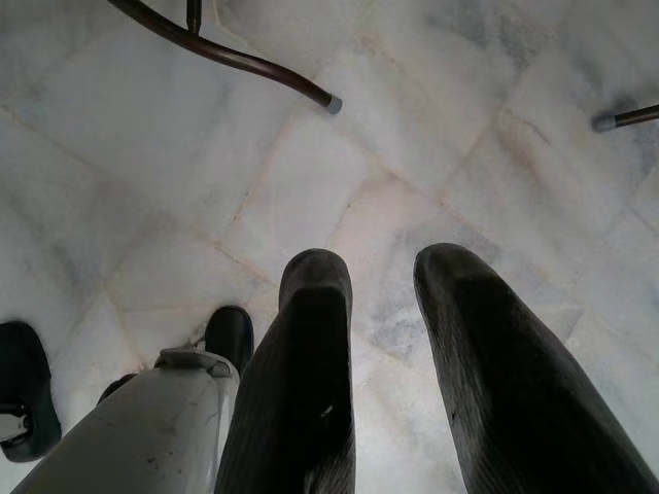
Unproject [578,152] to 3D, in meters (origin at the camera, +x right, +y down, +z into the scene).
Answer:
(0.433, -0.161, 0.721)

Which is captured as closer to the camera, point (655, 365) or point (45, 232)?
point (45, 232)

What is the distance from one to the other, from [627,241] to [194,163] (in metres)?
0.749

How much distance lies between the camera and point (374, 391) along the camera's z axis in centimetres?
66.4

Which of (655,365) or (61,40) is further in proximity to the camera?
(655,365)

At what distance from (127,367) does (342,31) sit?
62.3 centimetres

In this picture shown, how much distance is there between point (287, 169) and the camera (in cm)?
65.6

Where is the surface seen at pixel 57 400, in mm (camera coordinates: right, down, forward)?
(-401, 229, 607)

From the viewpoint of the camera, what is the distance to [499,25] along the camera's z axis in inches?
27.83

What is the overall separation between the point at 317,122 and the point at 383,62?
15.1 centimetres

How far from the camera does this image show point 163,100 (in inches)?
25.08

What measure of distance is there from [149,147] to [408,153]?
407 mm

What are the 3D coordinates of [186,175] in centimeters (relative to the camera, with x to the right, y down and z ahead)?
(-22.1, -10.6, 63.8)

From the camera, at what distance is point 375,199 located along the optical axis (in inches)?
26.46

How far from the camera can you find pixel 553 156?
714 mm

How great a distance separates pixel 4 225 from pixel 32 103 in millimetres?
187

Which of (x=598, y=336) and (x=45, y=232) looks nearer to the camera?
(x=45, y=232)

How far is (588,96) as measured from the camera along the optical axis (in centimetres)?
73.0

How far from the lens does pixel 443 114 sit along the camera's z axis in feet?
2.261

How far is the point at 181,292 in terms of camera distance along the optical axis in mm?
632

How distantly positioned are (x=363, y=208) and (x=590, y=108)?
449 mm
